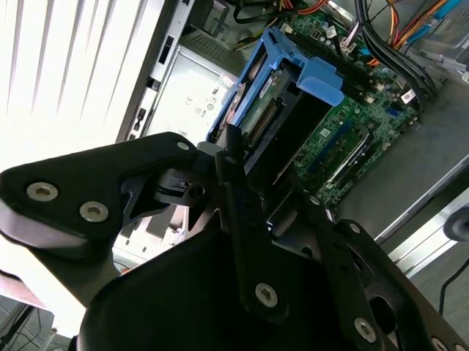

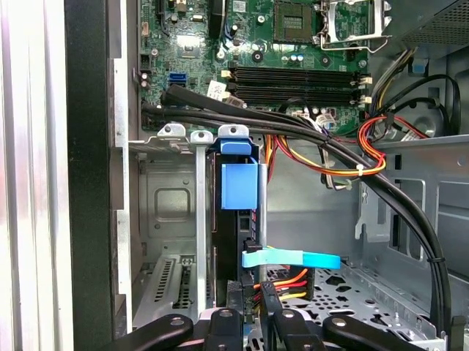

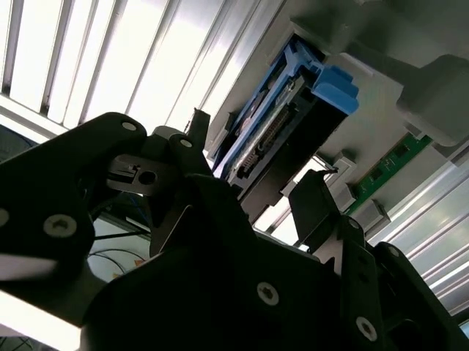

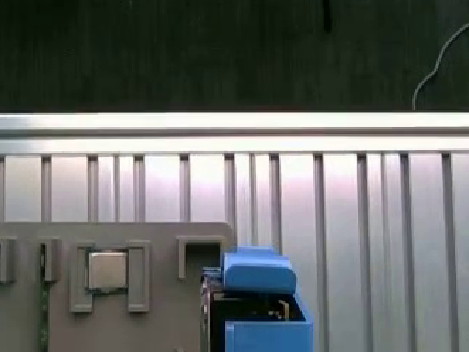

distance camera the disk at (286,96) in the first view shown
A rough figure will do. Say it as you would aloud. One hundred twenty-six millimetres
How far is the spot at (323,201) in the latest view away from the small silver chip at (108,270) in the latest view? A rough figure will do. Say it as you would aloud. One hundred ninety-eight millimetres
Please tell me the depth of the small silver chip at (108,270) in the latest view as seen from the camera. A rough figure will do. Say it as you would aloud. Four hundred fifty-four millimetres
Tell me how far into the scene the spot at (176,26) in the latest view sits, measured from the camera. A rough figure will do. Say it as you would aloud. One thousand three hundred fifty-two millimetres
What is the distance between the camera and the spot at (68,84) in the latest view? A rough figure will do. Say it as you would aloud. One thousand three hundred three millimetres
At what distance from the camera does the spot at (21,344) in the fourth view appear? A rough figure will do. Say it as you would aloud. Four hundred forty-six millimetres
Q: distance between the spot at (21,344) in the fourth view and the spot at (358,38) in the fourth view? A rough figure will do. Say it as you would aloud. One thousand one hundred seventy-one millimetres
